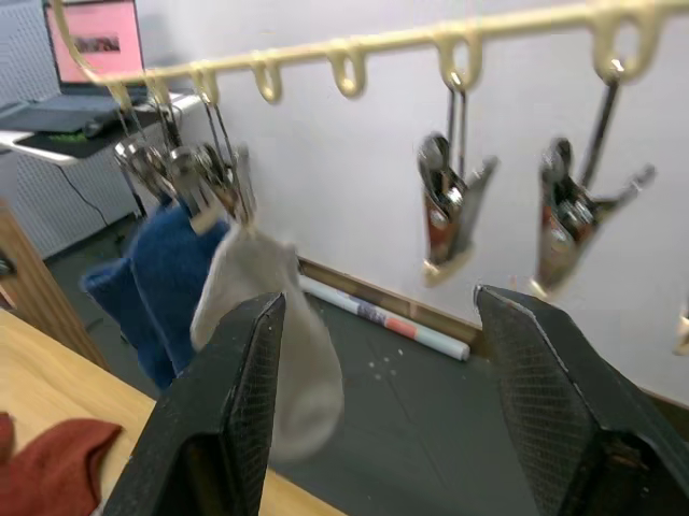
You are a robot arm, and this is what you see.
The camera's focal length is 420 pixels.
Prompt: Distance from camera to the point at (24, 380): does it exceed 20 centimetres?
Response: Yes

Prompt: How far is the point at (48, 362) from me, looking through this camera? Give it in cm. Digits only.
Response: 37.9

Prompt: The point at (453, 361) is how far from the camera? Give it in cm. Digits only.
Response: 112.8

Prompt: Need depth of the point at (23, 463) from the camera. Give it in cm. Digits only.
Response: 29.3

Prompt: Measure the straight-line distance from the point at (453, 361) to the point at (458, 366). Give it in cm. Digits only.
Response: 1.6

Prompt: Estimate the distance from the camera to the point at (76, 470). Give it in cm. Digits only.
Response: 28.7

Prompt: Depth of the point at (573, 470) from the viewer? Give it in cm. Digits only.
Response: 6.5

